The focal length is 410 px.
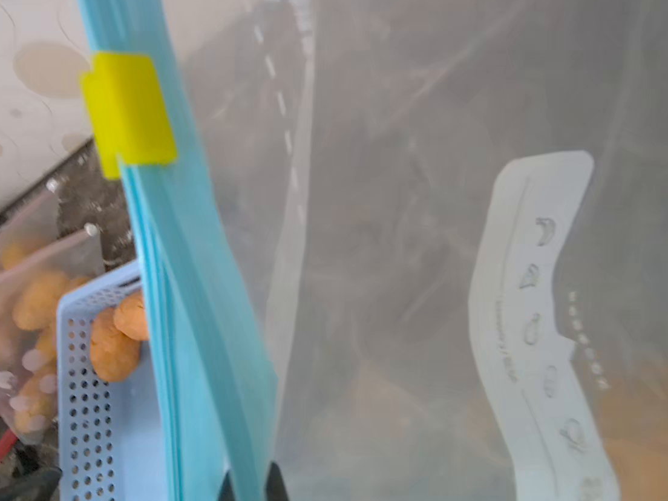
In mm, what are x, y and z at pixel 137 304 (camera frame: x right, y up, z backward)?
(-223, -56, -424)

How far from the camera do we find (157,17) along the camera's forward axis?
0.072 meters

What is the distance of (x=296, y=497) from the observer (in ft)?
1.246

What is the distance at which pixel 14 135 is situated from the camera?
0.587m

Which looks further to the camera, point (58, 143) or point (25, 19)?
point (58, 143)

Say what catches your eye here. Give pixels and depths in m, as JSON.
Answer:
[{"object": "yellow slider", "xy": [128, 114], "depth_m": 0.063}]

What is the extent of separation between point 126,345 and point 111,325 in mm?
31

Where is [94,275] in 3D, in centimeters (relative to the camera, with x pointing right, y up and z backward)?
(-34.5, -3.4, -52.9)

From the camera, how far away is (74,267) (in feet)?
1.665

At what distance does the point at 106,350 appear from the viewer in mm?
445

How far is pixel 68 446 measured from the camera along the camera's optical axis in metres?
0.417

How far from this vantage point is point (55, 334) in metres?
0.462

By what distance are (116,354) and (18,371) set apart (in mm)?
124

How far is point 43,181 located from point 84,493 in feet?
1.710

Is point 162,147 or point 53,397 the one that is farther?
point 53,397

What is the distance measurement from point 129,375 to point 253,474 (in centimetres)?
49.5

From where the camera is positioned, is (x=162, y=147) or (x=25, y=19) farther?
(x=25, y=19)

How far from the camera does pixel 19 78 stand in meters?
0.504
